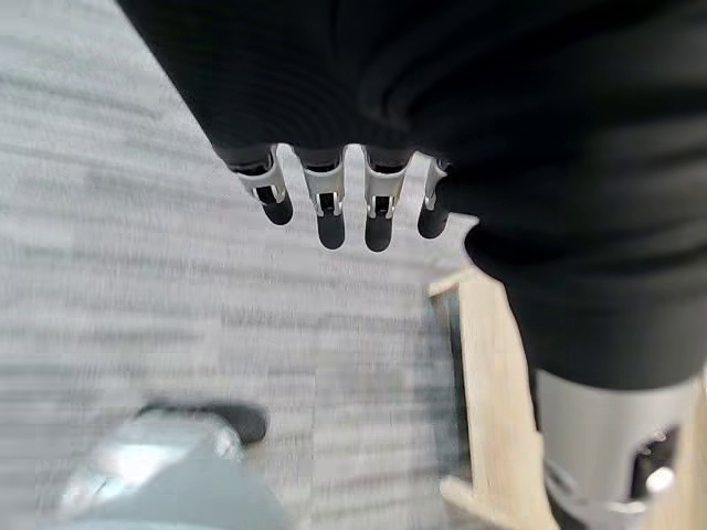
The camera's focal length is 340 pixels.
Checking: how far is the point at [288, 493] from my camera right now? around 571 millimeters
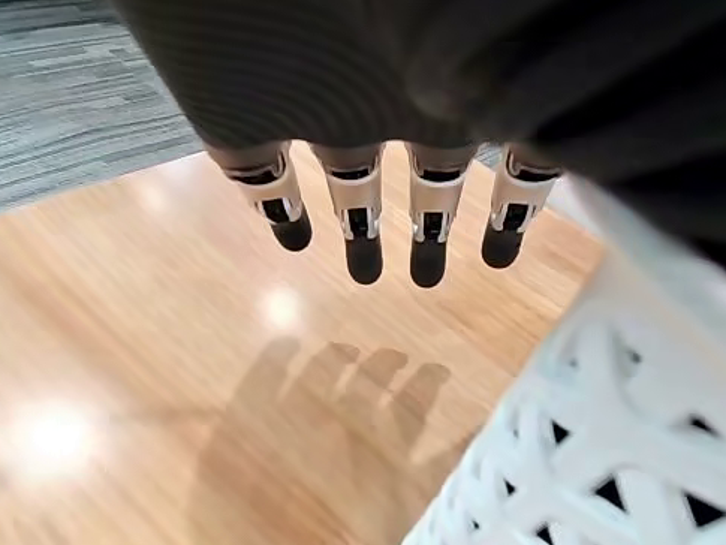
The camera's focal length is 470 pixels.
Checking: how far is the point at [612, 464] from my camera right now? around 68 millimeters
